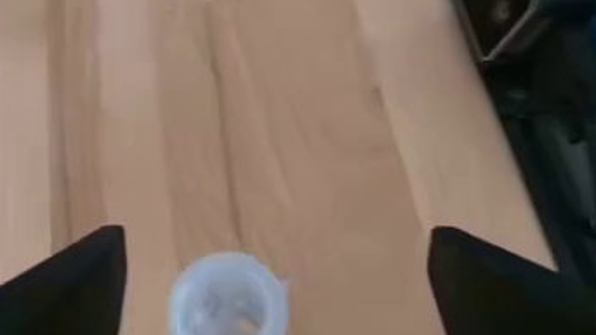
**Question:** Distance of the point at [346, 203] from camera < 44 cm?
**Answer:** Yes.

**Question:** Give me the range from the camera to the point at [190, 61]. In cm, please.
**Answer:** About 24.1 cm.

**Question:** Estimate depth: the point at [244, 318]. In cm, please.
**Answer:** About 19.6 cm.

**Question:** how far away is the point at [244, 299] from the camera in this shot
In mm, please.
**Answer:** About 190 mm.

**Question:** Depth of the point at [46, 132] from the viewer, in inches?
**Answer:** About 8.7 in.

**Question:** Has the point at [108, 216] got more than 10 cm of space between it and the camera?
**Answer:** Yes.

